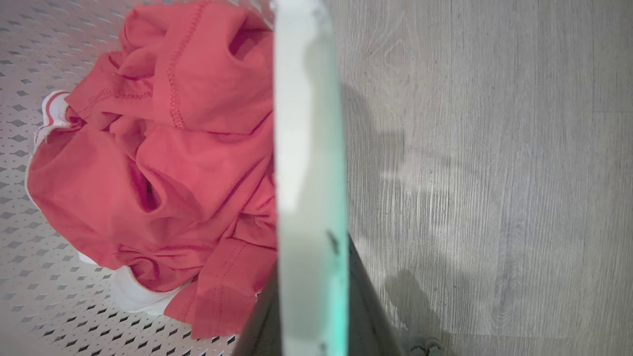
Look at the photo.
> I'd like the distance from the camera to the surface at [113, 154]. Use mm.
Maybe 146 millimetres.
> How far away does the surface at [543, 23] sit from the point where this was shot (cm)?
About 30.1 centimetres.
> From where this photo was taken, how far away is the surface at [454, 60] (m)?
0.322 metres, roughly.
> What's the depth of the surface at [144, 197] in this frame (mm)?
That's 149 millimetres.
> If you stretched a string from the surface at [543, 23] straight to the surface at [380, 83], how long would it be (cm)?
About 22.3 centimetres apart.
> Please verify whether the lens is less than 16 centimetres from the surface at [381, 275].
no
